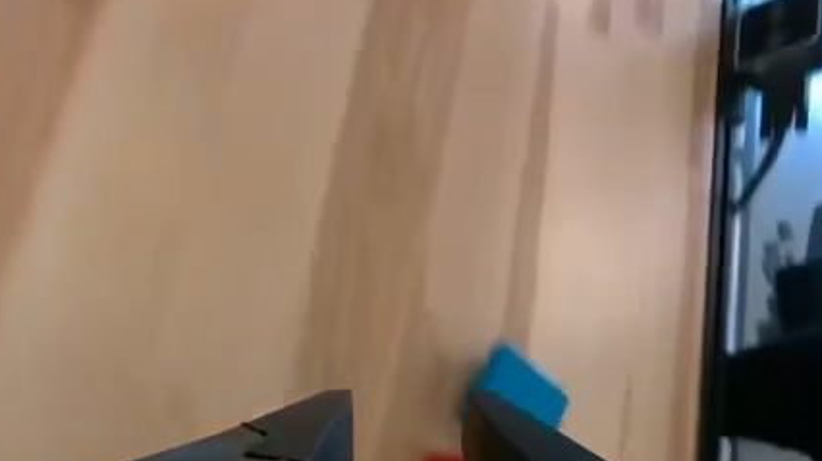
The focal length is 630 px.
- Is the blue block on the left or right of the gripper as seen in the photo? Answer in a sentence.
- The blue block lies to the gripper's right.
